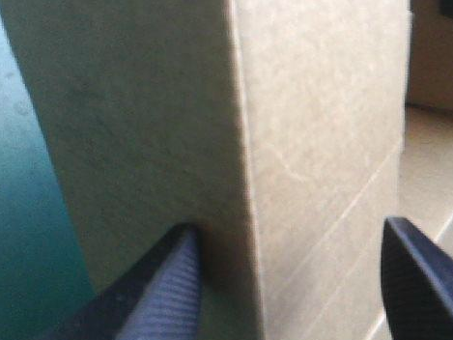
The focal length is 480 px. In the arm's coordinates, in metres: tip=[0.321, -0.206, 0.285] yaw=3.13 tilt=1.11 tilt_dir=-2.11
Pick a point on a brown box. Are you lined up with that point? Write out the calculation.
Brown box: at (310, 67)
Spot straight below the gripper: (287, 256)
Error right in the image ~ -0.015 m (as if seen from straight overhead; perspective puts the point's pixel right of the landing spot)
Error up in the image ~ 0.038 m
Image right, in the arm's axes = (cos(yaw), sin(yaw)) = (cos(3.13), sin(3.13)) = (-1.000, 0.012)
Image up, in the arm's axes = (-sin(yaw), cos(yaw)) = (-0.012, -1.000)
Move = error right * image right + error up * image up = -0.015 * (-1.000, 0.012) + 0.038 * (-0.012, -1.000) = (0.015, -0.038) m
Goal = tip + move = (0.321, -0.206) + (0.015, -0.038) = (0.336, -0.244) m
Distance to move = sqrt(0.015**2 + (-0.038)**2) = 0.041 m
Lined up (within 0.02 m)? 0.041 >= 0.02, so no
